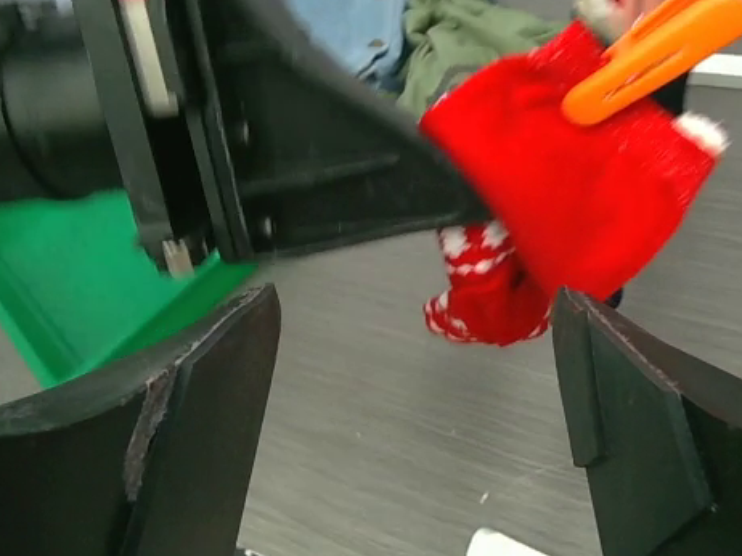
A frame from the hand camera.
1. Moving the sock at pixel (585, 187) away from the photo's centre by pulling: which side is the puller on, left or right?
right
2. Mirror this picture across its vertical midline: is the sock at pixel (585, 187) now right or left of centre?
left
